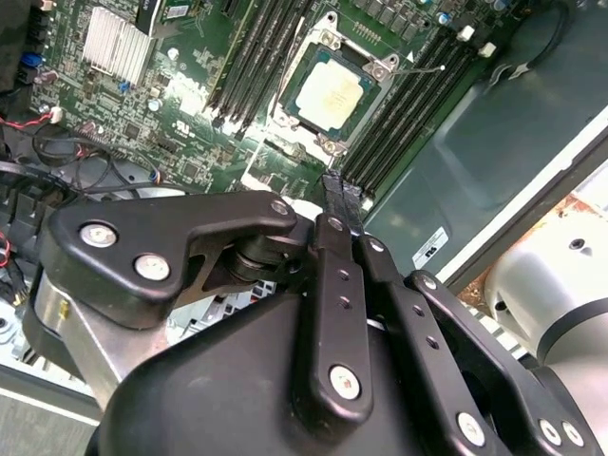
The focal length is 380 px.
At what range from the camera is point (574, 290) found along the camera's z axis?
0.322 metres

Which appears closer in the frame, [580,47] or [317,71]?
[580,47]

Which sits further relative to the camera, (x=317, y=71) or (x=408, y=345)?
(x=317, y=71)

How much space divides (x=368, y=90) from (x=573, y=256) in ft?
0.808

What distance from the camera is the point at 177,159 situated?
0.339 meters

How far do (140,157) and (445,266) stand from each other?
275 mm

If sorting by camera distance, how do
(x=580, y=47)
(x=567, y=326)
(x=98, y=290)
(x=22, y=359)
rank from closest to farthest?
(x=98, y=290)
(x=580, y=47)
(x=22, y=359)
(x=567, y=326)

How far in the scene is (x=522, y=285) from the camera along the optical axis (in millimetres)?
358

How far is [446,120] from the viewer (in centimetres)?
30.6

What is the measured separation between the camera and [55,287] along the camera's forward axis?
0.231 feet

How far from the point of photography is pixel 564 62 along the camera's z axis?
0.208 meters

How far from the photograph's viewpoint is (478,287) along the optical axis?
412 millimetres

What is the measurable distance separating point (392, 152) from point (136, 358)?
291 millimetres

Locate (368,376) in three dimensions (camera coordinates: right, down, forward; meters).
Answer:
(0.012, 0.026, 0.066)

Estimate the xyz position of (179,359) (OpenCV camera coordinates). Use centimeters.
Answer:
(-2.0, 2.1, 6.0)

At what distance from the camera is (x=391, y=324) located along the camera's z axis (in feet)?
0.300

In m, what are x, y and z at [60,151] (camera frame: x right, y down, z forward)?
(-0.216, -0.067, 0.333)

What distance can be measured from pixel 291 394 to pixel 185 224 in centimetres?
4.4

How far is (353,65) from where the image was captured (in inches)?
11.22

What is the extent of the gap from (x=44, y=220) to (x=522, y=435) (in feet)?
1.082

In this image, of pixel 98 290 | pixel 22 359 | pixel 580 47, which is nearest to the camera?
pixel 98 290

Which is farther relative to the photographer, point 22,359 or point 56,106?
point 56,106
